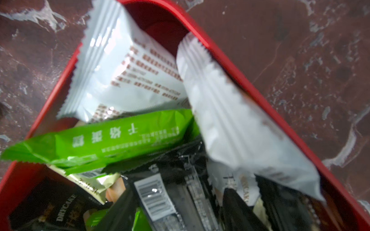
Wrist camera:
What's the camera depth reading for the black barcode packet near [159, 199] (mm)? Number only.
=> 81
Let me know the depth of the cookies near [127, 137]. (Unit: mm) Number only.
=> 71
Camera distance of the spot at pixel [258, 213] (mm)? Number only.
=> 108
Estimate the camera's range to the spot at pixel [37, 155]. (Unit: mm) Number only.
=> 61
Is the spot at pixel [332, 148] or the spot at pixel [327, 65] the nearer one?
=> spot at pixel [327, 65]
